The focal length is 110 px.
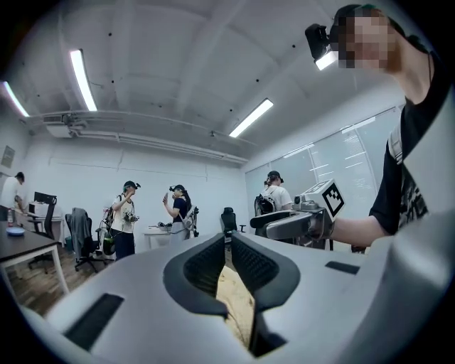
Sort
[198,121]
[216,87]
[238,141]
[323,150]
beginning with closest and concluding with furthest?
[323,150] → [216,87] → [198,121] → [238,141]

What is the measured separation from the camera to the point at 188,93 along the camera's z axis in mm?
2064

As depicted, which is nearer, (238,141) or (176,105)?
(176,105)

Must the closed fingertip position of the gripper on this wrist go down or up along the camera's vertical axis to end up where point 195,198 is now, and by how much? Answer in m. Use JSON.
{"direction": "down", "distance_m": 0.410}

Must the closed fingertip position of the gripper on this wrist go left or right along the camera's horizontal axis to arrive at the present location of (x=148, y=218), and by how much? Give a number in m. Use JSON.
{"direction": "left", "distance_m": 1.906}

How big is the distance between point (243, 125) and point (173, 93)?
1895mm

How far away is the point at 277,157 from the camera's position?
266.2 cm

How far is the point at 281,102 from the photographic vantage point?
226.0cm

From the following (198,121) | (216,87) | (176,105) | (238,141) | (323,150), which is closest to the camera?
(323,150)

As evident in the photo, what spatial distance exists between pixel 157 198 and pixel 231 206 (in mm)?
2137

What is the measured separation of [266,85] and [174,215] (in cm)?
323.1

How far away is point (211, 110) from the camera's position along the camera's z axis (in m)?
2.62

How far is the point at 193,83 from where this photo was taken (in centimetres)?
182.4

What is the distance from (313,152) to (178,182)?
11.011 ft

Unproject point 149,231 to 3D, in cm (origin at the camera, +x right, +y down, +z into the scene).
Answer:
(-141.9, 91.9, 161.2)

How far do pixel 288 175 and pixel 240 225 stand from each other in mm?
2047

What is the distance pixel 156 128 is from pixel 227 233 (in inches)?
141.28

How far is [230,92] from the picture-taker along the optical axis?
2.12 metres

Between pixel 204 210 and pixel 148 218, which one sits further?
pixel 204 210

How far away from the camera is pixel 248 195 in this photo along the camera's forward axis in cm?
347.0

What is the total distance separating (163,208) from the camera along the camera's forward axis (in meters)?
2.42

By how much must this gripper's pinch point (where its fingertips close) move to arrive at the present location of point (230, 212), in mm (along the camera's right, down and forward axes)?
(100, 873, 3033)

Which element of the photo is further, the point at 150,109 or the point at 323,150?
the point at 150,109

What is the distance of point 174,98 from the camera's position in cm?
211.3

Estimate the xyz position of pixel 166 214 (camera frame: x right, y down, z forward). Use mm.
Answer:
(-1515, 829, 2426)

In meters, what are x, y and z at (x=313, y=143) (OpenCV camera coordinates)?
(1.883, -0.831, 1.883)

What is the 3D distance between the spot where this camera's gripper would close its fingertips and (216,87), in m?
2.90
